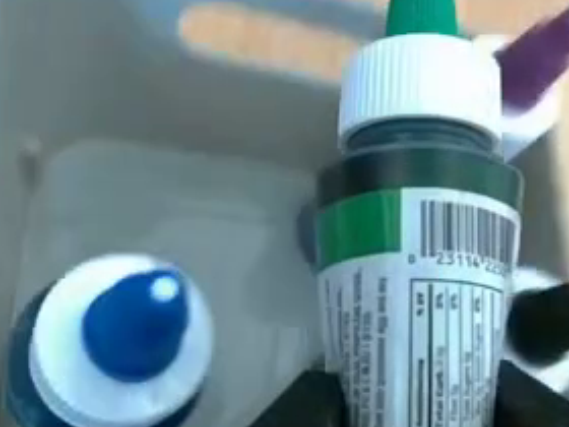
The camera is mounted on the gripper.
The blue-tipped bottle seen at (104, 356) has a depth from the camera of 0.11 metres.
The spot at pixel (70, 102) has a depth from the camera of 0.19 metres.
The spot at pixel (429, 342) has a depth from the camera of 0.08 metres.
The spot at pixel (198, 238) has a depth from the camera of 0.21 metres.
